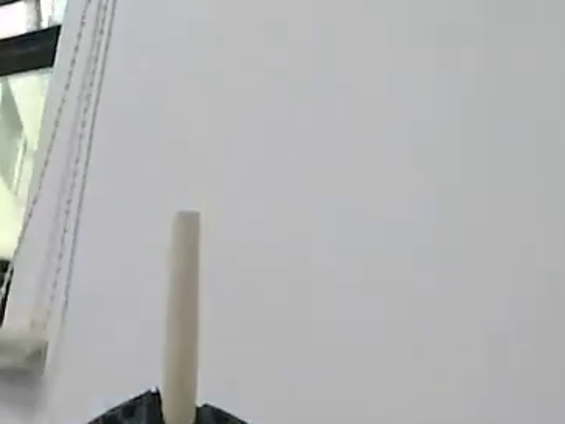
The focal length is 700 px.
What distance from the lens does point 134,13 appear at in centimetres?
58.1

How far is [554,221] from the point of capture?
38.8cm

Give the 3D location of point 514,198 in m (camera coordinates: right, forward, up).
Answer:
(0.124, 0.400, 0.007)

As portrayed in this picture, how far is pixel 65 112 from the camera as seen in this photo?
22.49 inches

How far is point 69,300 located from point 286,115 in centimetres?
21.2

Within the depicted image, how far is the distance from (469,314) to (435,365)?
33mm

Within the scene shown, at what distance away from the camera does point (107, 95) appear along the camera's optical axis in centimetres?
56.4

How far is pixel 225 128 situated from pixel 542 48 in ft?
0.661

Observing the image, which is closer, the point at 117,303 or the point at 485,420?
the point at 485,420

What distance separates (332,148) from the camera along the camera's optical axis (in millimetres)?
459

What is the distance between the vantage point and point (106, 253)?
1.683 feet

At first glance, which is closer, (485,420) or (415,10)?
(485,420)

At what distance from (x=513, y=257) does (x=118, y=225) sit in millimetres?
273

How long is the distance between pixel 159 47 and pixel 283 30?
0.354 feet

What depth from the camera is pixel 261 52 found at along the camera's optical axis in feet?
1.660

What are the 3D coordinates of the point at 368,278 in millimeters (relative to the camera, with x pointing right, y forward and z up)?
(50, 422, -40)

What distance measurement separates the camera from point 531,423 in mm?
363

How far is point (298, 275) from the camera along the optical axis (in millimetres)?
441

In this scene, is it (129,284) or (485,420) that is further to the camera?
(129,284)

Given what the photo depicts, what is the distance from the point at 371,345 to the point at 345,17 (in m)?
0.220

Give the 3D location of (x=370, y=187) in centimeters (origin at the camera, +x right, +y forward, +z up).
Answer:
(5.3, 43.9, 1.5)
